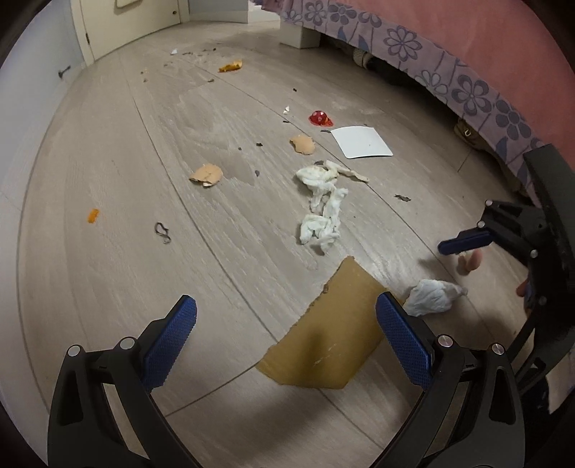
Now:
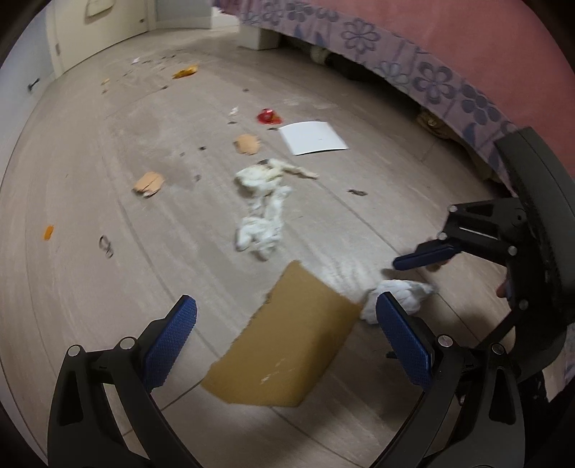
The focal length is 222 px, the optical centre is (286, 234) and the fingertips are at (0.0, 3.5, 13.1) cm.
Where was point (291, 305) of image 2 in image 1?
[345, 296]
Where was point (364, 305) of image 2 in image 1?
[406, 300]
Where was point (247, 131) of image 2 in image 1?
[302, 131]
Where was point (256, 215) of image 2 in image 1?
[315, 213]
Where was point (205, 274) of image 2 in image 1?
[268, 264]
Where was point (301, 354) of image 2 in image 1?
[350, 341]
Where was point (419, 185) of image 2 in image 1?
[455, 195]
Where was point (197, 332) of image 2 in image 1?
[258, 318]
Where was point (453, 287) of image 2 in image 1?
[479, 290]
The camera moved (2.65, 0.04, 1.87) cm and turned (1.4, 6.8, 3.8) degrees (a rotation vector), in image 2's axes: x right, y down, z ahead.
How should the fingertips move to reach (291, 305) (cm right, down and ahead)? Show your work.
Same point in image 1: (345, 296)
Lens distortion: too large to triangulate
Depth: about 15.5 cm
Right of the camera: about 0.4 cm
Down from the camera: about 5.1 cm
From the fingertips = (right, down, depth) - fingertips = (0.4, 5.1, 15.5) - (0.0, 3.5, 13.1) = (0.4, 1.6, 2.4) cm
Is that point where the fingertips would close? no
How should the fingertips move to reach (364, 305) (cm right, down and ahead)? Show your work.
Same point in image 1: (406, 300)
Lens distortion: too large to triangulate
Depth: about 16.2 cm
Right of the camera: about 6.2 cm
Down from the camera: about 5.6 cm
From the fingertips = (right, down, depth) - fingertips = (6.2, 5.6, 16.2) - (0.0, 3.5, 13.1) = (6.2, 2.1, 3.1) cm
Is that point where the fingertips would close? no
